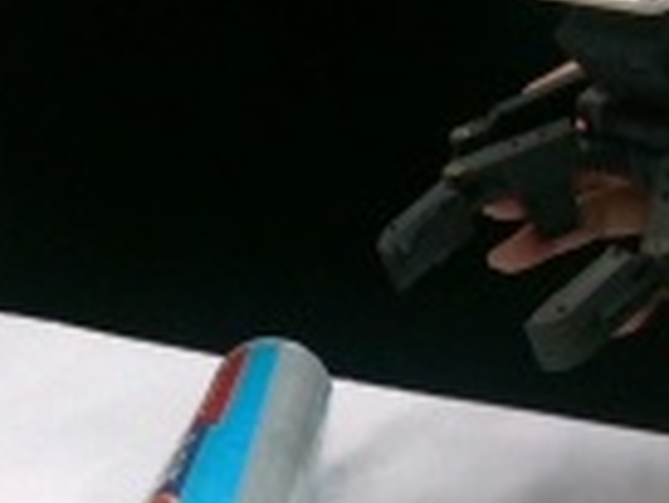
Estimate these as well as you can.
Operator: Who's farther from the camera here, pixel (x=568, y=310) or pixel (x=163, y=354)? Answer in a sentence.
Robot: Pixel (x=163, y=354) is deeper.
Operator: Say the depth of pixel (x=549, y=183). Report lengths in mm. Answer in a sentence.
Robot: It's roughly 438 millimetres from the lens.
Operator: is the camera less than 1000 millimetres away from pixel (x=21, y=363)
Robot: Yes
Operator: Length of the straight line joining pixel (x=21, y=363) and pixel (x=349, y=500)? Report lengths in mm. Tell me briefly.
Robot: About 260 millimetres.
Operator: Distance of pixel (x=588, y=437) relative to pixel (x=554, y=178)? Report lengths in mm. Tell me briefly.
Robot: About 193 millimetres.
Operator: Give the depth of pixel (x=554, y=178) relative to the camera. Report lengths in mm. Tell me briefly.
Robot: Maybe 437 millimetres.
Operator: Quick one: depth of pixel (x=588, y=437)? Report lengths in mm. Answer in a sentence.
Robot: Pixel (x=588, y=437) sits about 580 millimetres away.
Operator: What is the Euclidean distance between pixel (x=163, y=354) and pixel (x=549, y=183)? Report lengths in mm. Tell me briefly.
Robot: ~319 millimetres
